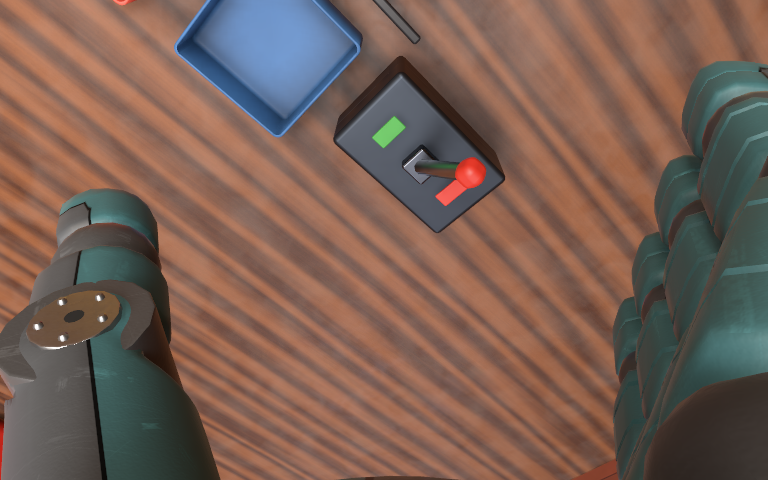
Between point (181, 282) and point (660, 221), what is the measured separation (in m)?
0.664

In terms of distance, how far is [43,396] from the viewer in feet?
0.312

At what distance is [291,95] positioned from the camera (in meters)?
0.562

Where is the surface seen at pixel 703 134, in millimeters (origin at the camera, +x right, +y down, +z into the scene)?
(81, -27, 131)

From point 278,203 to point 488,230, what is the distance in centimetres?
26.5

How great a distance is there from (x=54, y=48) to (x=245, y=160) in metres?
0.221

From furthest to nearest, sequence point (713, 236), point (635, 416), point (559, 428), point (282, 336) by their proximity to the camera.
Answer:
point (559, 428) → point (282, 336) → point (635, 416) → point (713, 236)

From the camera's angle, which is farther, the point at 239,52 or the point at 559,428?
the point at 559,428

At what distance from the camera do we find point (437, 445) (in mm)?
898

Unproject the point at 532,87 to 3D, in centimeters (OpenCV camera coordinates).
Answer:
(15.9, -16.3, 55.5)

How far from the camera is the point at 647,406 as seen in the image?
0.136m

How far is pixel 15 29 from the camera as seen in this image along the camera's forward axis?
1.745 ft

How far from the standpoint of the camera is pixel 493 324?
0.742m

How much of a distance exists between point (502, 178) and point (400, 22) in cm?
18.7

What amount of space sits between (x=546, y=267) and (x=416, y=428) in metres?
0.375

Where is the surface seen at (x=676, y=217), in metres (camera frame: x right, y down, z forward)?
(0.081, -0.006, 0.144)

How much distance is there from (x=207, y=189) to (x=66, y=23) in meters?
0.218

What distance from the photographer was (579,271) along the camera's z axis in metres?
0.688

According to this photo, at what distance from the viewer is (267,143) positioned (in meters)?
0.596

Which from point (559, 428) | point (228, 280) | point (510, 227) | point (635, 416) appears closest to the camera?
point (635, 416)

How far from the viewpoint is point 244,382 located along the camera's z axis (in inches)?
32.22

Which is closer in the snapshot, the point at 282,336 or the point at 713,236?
the point at 713,236

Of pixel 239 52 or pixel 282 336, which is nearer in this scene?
pixel 239 52
